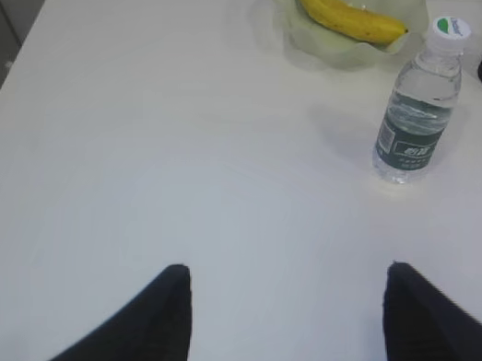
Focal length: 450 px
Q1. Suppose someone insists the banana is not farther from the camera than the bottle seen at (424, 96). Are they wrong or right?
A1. wrong

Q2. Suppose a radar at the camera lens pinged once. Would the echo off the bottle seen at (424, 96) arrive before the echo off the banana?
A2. yes

